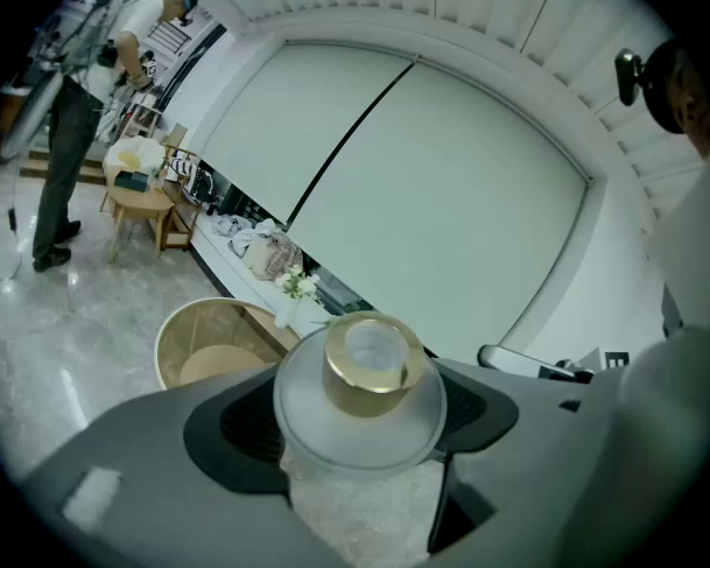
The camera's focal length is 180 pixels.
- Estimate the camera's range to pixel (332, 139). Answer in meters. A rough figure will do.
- Roughly 1.10 meters from the viewpoint.
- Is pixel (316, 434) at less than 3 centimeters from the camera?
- nope
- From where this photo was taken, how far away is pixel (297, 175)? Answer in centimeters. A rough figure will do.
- That's 121 centimeters.
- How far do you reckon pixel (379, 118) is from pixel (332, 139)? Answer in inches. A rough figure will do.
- Around 15 inches.
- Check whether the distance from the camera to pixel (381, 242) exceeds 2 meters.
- nope
